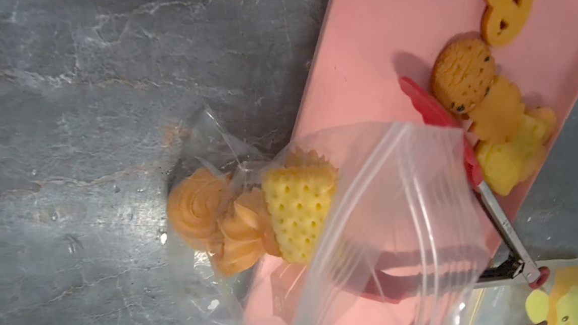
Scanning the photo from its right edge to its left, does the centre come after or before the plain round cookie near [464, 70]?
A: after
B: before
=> A
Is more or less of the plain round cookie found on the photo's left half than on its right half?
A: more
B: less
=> B
